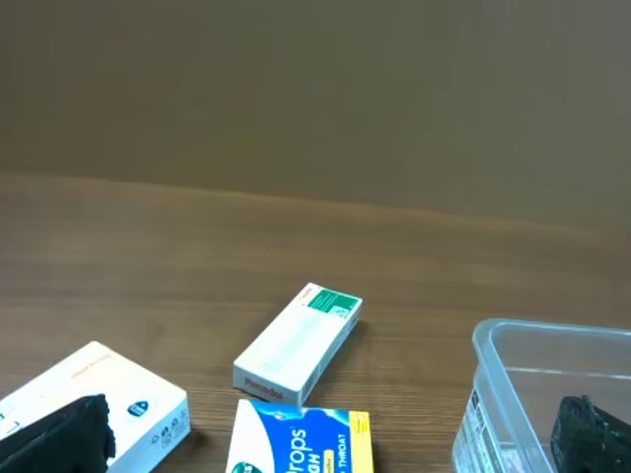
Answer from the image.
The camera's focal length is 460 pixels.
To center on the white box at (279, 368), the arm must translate left.
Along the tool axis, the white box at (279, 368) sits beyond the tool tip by 17.0 cm.
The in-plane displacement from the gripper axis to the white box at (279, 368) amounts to 3.7 cm left and 12.8 cm down.
